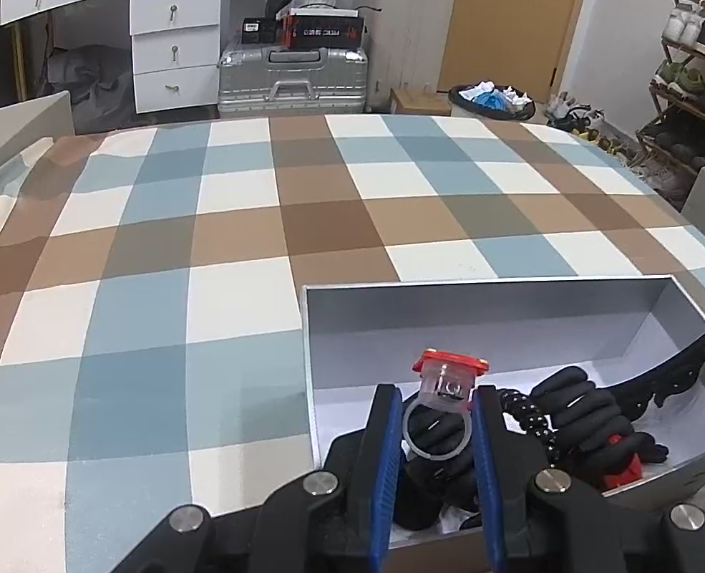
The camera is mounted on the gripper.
Question: How far into the scene is the spot at (360, 315), counting from the camera? I need it in millimetres. Reply in plain English.
Answer: Close to 169mm.

Question: Give me the range from the camera to the spot at (418, 113). I need it in millimetres. Reply in plain English.
Answer: Roughly 1298mm from the viewpoint.

Question: If you stretched a string from the spot at (524, 420) straight to the spot at (360, 315), how long would it be? I need it in millimetres. Reply in plain English.
Answer: About 72mm.

Question: How far does the spot at (524, 420) lie from the point of view of this shot? I need it in millimetres. Reply in plain English.
Answer: Roughly 133mm.

Question: How far away from the viewer does the spot at (333, 246) sit? I need it in millimetres. Reply in plain English.
Answer: 289mm or so.

Question: Q: distance between the spot at (312, 122) and the spot at (333, 246)? I need it in millimetres. Reply in plain English.
Answer: Approximately 230mm.

Question: From this vantage point, how far off is the spot at (312, 122)? I need it in millimetres. Reply in plain English.
Answer: Somewhere near 459mm.

